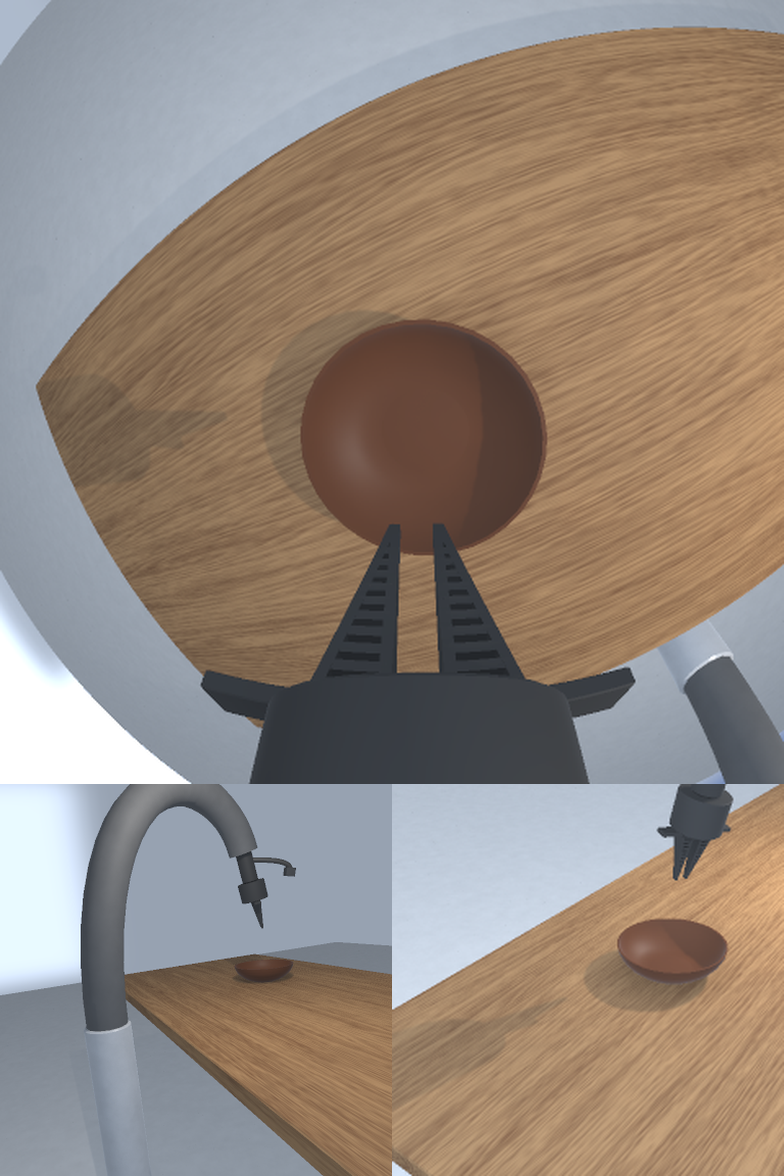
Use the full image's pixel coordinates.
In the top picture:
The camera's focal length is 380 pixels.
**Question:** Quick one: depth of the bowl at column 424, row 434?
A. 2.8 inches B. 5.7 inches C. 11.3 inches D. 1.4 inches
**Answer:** C

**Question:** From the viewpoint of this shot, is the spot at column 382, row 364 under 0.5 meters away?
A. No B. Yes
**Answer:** B

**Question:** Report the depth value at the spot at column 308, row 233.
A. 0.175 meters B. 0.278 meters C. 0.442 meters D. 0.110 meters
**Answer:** B

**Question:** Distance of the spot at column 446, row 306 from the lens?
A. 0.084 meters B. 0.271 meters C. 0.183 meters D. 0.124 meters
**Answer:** B

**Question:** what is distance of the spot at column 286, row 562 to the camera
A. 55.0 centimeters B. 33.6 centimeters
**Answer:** B

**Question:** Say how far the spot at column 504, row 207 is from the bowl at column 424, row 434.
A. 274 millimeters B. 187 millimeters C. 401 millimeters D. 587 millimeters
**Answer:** B

